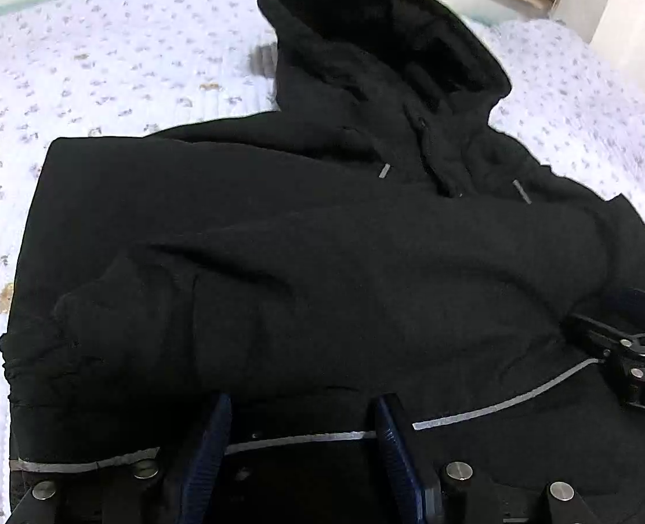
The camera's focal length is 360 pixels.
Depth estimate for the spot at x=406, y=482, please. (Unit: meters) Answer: approximately 0.072 meters
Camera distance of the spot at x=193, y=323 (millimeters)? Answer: approximately 114 millimeters
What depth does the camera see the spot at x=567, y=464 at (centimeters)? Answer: approximately 11.7 centimeters
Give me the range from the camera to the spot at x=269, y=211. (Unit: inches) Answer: approximately 6.1 inches
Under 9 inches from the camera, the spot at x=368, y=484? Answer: yes
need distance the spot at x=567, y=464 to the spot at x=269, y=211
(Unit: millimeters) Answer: approximately 182 millimeters
